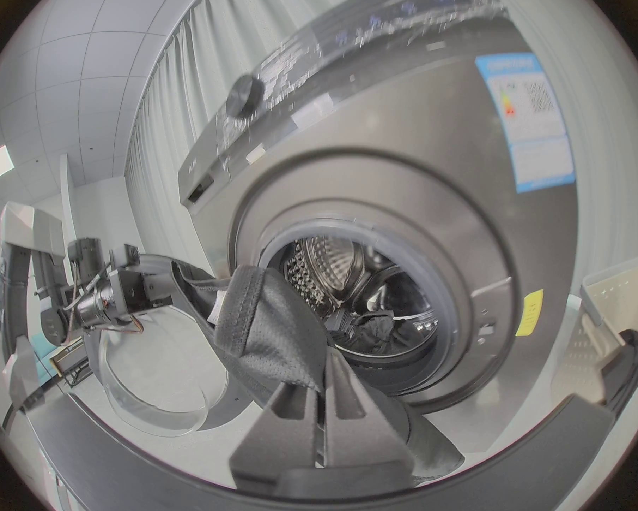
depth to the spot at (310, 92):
5.5 inches
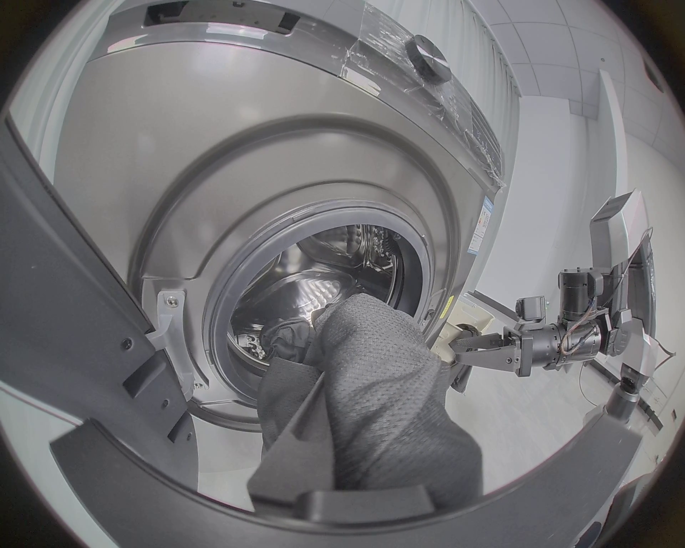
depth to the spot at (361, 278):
22.6 inches
